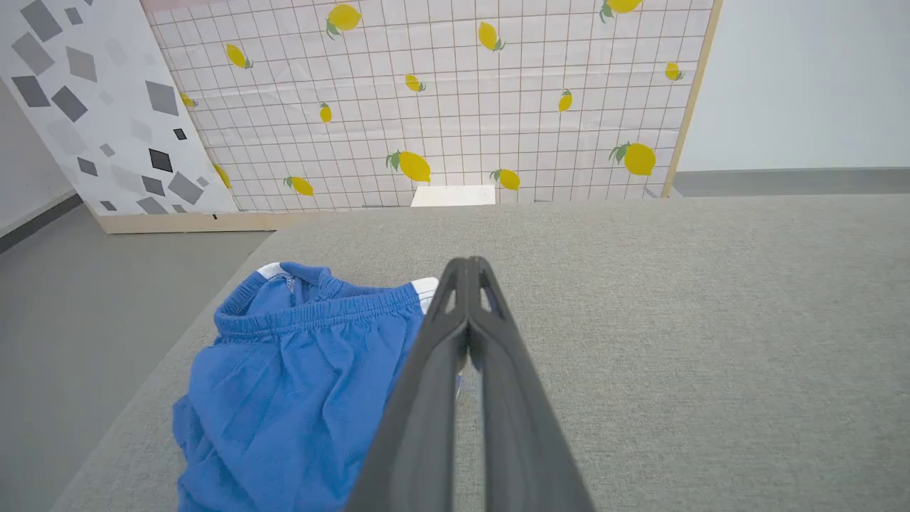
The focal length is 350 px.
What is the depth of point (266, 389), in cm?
19.5
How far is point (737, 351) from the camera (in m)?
0.234
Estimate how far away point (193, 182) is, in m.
1.006
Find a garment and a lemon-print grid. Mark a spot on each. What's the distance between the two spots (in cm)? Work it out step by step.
Garment: pixel (295, 372), depth ≈ 20.4 cm
Lemon-print grid: pixel (485, 123), depth ≈ 84.9 cm
Difference across the image ≈ 40.6 cm
Depth difference = 84.9 - 20.4 = 64.5 cm
Distance = √(difference across the image² + depth difference²) = √(40.6² + 64.5²) = 76.2 cm
